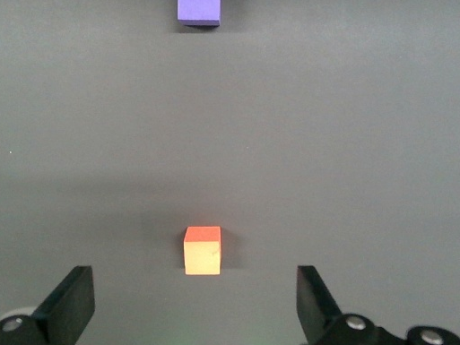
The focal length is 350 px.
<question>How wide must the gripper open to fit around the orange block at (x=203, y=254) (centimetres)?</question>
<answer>Somewhere near 6.5 cm.</answer>
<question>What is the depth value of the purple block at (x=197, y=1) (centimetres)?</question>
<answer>Depth: 50.2 cm.</answer>
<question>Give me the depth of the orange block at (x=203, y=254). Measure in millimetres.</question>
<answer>584 mm or so.</answer>
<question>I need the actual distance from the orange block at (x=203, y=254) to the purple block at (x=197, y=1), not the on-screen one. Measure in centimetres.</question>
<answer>Around 39.8 cm, point to point.</answer>
